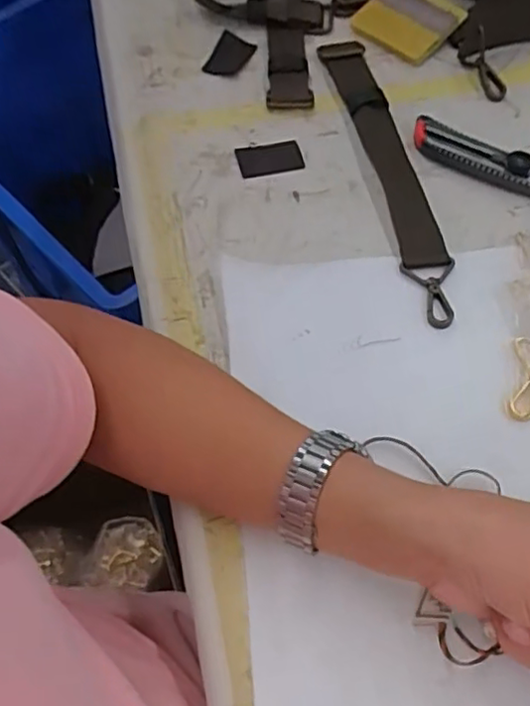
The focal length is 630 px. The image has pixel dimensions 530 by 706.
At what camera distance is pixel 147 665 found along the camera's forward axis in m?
0.373

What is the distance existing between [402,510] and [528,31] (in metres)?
0.538

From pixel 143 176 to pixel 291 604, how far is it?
0.366 metres

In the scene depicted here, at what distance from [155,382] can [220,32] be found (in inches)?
17.12

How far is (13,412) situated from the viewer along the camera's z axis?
29.9cm

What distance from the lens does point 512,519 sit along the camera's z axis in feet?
0.937

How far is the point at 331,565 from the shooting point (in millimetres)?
355

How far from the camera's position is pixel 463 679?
1.052 feet

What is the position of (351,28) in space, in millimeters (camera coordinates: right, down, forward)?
(85, -300, 644)

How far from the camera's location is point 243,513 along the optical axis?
35.9 cm

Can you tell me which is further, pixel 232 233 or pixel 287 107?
pixel 287 107

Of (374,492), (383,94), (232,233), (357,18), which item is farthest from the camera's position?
(357,18)

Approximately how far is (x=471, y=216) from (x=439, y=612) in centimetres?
32.5

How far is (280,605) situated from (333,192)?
1.115 ft

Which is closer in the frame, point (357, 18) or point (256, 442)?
point (256, 442)

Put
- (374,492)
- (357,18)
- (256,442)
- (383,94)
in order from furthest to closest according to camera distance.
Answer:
(357,18)
(383,94)
(256,442)
(374,492)

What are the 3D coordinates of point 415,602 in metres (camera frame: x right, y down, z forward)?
(0.085, 0.142, 0.338)

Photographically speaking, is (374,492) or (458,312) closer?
(374,492)

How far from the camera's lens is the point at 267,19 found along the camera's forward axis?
65.9 cm

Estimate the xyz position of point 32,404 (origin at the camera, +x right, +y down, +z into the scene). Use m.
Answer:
(-0.108, 0.026, 0.309)

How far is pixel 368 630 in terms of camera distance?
0.339m

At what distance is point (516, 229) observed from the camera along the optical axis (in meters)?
0.510

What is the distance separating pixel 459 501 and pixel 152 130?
44.1cm
